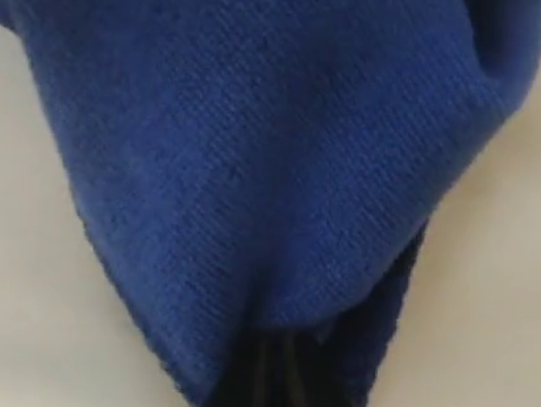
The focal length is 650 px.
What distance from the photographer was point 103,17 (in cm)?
11.8

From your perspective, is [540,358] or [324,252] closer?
[324,252]

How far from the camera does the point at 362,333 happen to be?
0.438ft

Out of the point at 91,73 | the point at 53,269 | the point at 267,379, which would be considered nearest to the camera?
the point at 267,379

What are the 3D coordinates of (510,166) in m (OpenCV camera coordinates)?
(0.055, -0.008, 0.149)

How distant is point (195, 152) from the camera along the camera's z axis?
0.369 ft

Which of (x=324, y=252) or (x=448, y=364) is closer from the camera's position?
(x=324, y=252)

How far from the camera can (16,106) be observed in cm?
14.4

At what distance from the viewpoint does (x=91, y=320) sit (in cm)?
14.2

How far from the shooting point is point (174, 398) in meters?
0.142

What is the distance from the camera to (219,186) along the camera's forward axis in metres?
0.111

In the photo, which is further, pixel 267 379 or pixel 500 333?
pixel 500 333

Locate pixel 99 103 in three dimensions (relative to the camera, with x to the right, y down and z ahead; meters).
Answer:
(-0.031, -0.018, 0.118)

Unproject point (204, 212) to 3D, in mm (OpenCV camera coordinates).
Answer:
(-11, 2, 112)

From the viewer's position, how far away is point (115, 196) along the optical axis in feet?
0.390

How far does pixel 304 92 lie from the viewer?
0.376 ft

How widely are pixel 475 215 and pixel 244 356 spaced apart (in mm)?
71

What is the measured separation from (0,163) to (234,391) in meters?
0.082

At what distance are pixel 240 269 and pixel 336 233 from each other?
18mm

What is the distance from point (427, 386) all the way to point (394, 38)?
78 millimetres

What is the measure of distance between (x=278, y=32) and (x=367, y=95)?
19 mm

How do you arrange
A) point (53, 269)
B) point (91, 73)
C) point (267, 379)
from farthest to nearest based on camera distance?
1. point (53, 269)
2. point (91, 73)
3. point (267, 379)

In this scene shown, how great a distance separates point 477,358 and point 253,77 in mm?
83
